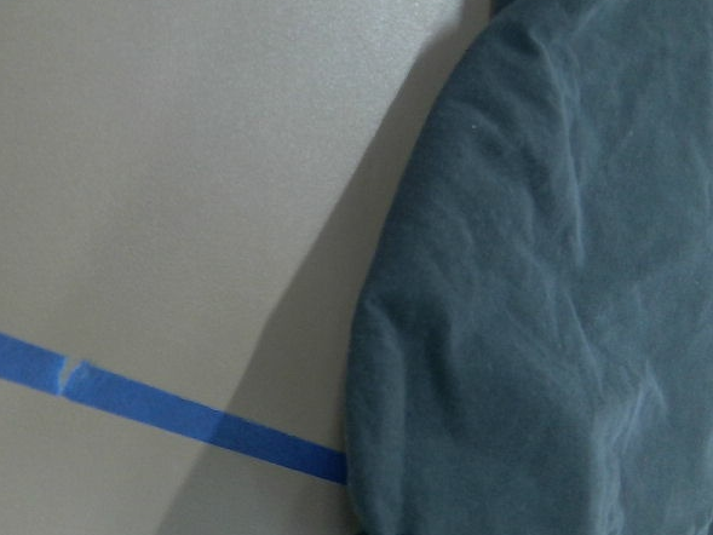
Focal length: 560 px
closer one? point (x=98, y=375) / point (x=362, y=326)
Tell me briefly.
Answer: Point (x=98, y=375) is in front.
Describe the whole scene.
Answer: A wrinkled, dark blue-grey fabric item fills the right side of the view and casts a shadow on a plain beige-grey surface. A strip of blue tape runs across the lower left and meets the fabric's edge. The tape has a small torn or worn spot near its left end.
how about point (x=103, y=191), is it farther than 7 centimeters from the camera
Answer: yes
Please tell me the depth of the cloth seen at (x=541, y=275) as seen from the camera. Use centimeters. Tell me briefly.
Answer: 20.7 centimeters or so.
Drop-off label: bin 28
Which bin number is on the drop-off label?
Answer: Bin 28
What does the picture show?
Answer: A dark blue-grey piece of fabric lies on a pale surface marked with a strip of blue tape.
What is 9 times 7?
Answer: 63
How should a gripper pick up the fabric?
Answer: Pinch a raised fold or the edge gently and lift slowly, keeping clear of the tape.
